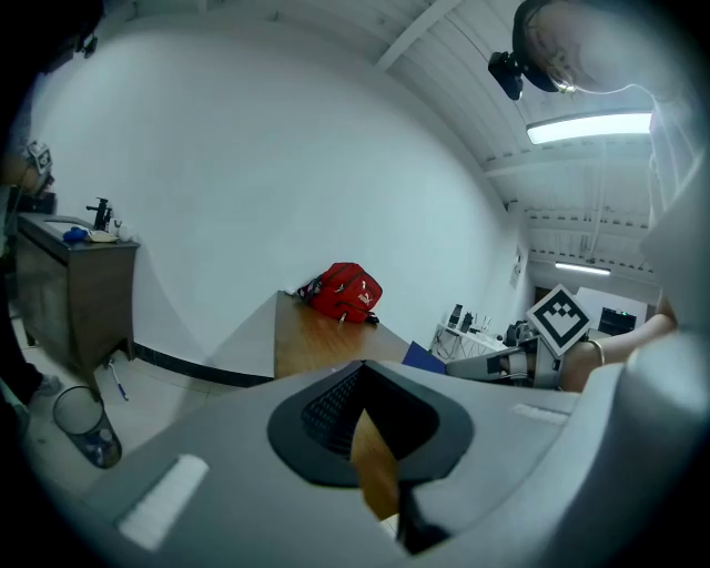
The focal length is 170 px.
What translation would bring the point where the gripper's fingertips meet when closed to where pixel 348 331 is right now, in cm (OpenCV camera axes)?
(-4.7, 15.3, 58.6)

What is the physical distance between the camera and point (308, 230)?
0.918m

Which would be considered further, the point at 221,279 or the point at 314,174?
the point at 314,174

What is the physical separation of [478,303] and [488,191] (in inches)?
58.64

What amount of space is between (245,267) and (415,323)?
1.363 meters

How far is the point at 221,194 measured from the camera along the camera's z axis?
0.675 meters

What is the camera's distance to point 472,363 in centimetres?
18.2

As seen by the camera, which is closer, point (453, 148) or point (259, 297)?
point (259, 297)

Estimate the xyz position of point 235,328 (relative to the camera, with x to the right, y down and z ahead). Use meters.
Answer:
(-0.716, 0.271, 0.837)

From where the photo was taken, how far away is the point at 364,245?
1085 mm

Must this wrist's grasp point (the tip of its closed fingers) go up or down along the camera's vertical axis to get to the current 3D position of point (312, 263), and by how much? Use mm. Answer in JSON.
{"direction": "up", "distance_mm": 167}

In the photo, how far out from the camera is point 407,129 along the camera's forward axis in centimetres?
104.5

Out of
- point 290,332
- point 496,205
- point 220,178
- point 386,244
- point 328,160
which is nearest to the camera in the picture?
point 290,332

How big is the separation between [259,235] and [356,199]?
2.043 feet

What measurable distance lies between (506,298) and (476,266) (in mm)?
917

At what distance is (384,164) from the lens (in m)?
1.031

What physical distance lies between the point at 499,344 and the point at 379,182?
1645 millimetres

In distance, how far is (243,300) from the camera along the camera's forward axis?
833mm

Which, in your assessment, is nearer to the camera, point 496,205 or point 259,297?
point 259,297

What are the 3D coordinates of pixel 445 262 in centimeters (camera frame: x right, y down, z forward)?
(82.3, -19.2, 147.3)

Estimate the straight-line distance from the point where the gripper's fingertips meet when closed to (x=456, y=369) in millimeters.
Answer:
165

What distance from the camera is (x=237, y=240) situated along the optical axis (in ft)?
2.513

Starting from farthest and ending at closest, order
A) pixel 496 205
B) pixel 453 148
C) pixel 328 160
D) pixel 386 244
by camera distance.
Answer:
pixel 496 205 > pixel 453 148 > pixel 386 244 > pixel 328 160

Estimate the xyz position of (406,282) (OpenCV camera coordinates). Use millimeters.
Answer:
(385, -3, 1301)

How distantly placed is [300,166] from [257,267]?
61.9 cm

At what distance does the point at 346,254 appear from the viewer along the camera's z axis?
1045 mm

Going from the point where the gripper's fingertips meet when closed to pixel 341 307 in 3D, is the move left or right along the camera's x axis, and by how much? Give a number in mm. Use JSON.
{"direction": "left", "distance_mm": 89}
